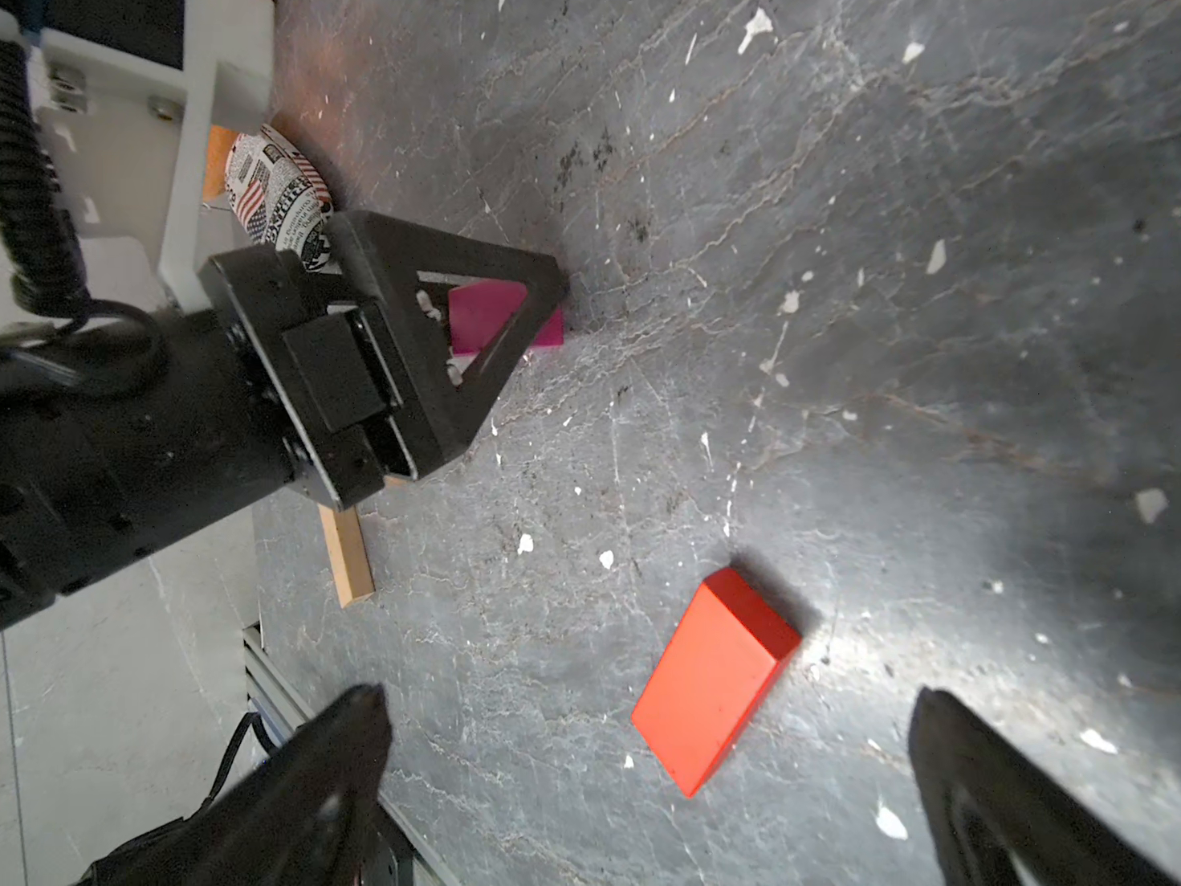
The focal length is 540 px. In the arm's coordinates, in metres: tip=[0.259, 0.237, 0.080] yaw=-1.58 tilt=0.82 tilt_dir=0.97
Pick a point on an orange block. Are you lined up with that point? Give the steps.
Orange block: at (730, 650)
Going straight down, the gripper lands at: (830, 596)
Gap right in the image ~ -0.023 m
Gap up in the image ~ -0.016 m
Image right, in the arm's axes = (cos(yaw), sin(yaw)) = (cos(-1.58), sin(-1.58)) = (-0.009, -1.000)
Image up, in the arm's axes = (-sin(yaw), cos(yaw)) = (1.000, -0.009)
Move = gap right * image right + gap up * image up = -0.023 * (-0.009, -1.000) + (-0.016) * (1.000, -0.009) = (-0.016, 0.023) m
New position = tip + move = (0.259, 0.237) + (-0.016, 0.023) = (0.243, 0.260) m
Distance to move = sqrt((-0.016)**2 + 0.023**2) = 0.028 m
Lined up (within 0.02 m)? 0.028 >= 0.02, so no
